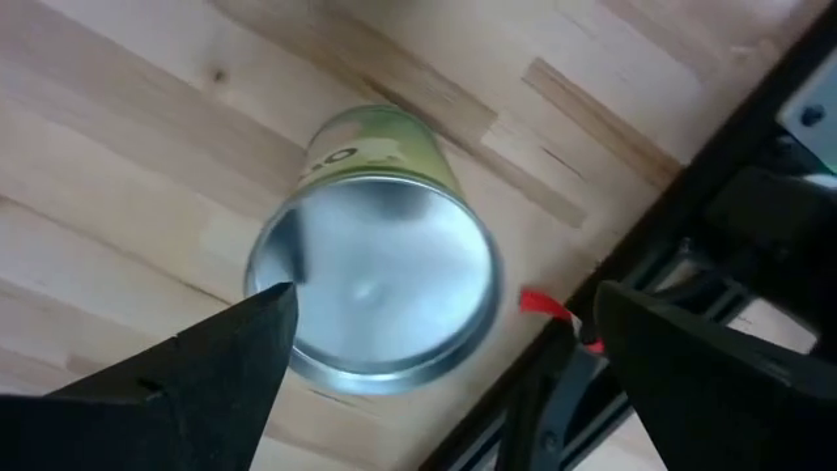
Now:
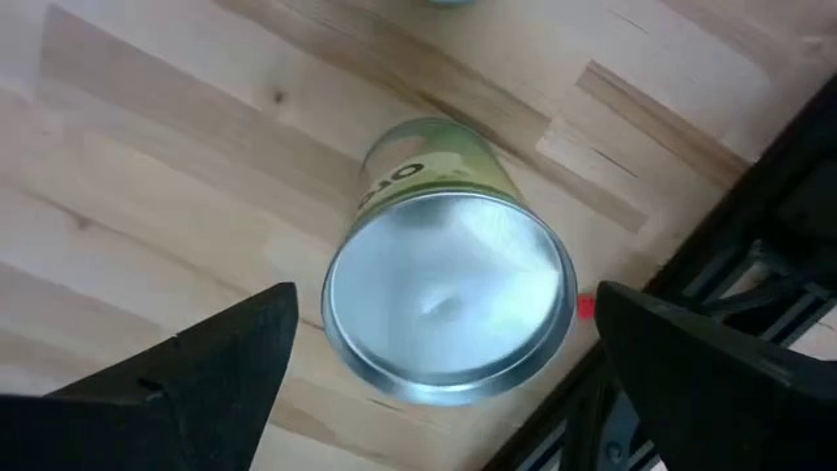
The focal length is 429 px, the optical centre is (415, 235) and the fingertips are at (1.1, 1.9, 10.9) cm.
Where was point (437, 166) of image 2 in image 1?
[370, 151]
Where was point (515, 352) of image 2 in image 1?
[446, 342]
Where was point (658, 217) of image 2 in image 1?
[598, 214]
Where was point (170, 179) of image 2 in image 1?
[98, 157]
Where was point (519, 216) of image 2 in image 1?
[450, 205]
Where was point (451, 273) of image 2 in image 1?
[386, 262]
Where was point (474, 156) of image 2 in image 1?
[415, 145]
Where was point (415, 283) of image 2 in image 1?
[348, 271]
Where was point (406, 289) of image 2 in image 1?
[339, 277]
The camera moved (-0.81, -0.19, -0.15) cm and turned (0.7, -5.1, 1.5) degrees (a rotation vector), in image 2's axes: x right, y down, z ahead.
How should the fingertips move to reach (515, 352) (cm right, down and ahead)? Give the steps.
In image 1: (446, 342)
Lens distortion: small
With the camera's turn undone = (446, 342) rotated by (-0.7, 5.1, -1.5) degrees = (488, 347)
Shift in x = 488 - 515 = -27 px
Pixels from centre = 488 - 415 = 73 px
Depth = (focal length * move right - pixels from centre * move ahead) / shift = (429 * (-0.81) - 73 * (-0.15)) / (-27) = (-347.49 - (-10.95)) / (-27) = -336.54 / (-27) = 12.5 cm
Right of the camera = (x - centre x) * depth / focal length = (515 - 415) * 12.5 / 429 = 2.9 cm
Down from the camera = (y - centre y) * depth / focal length = (352 - 235) * 12.5 / 429 = 3.4 cm
From the fingertips = (right, down, depth) - fingertips = (2.9, 3.4, 12.5) - (1.1, 1.9, 10.9) = (1.8, 1.5, 1.6) cm
Is that point where the fingertips would close? no
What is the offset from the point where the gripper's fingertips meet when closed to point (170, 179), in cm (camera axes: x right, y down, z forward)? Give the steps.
In image 1: (98, 157)
Lens distortion: small
With the camera's turn undone = (98, 157) rotated by (-0.7, 5.1, -1.5) degrees = (152, 174)
Shift in x = 152 - 170 = -18 px
Pixels from centre = 152 - 415 = -263 px
Depth = (focal length * move right - pixels from centre * move ahead) / shift = (429 * (-0.81) - (-263) * (-0.15)) / (-18) = (-347.49 - 39.45) / (-18) = -386.94 / (-18) = 21.5 cm
Right of the camera = (x - centre x) * depth / focal length = (170 - 415) * 21.5 / 429 = -12.3 cm
Down from the camera = (y - centre y) * depth / focal length = (179 - 235) * 21.5 / 429 = -2.8 cm
From the fingertips = (right, down, depth) - fingertips = (-12.3, -2.8, 21.5) - (1.1, 1.9, 10.9) = (-13.4, -4.7, 10.6) cm
Is that point where the fingertips would close? no
